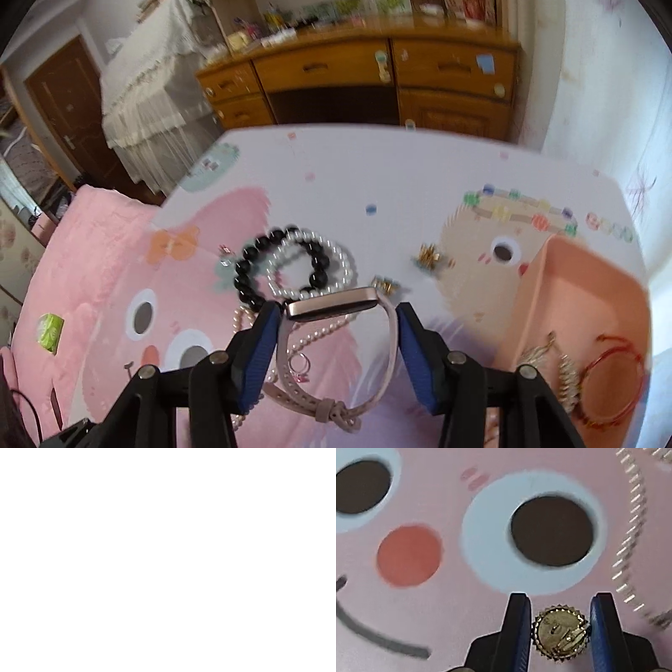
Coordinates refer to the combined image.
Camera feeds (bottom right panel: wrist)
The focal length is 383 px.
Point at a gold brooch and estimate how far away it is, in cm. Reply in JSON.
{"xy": [561, 634], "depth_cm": 12.3}
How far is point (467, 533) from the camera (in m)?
0.180
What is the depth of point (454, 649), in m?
0.149
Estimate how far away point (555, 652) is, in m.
0.122
